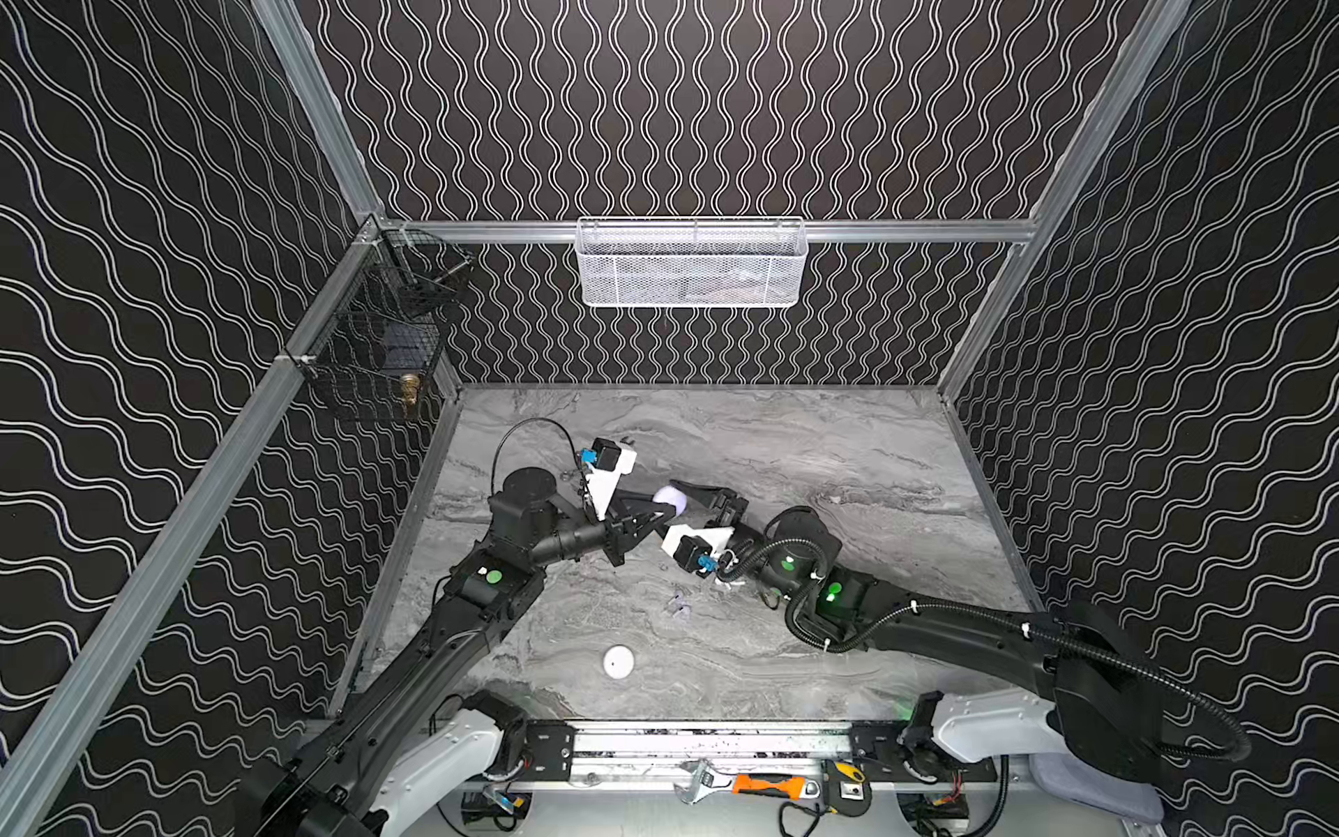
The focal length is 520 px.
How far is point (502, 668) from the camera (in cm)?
84.0
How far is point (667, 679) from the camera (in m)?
0.83
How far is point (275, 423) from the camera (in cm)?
67.4
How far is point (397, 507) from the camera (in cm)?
104.4
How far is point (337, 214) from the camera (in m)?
0.86
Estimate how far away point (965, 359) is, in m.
1.17
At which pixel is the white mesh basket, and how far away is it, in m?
(736, 268), 0.965 m
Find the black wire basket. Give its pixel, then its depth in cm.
(380, 340), 93.1 cm
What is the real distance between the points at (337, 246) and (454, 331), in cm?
30.5
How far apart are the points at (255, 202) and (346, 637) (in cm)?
67.7
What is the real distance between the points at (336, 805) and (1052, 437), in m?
1.09
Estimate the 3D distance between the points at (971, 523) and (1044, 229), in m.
0.55
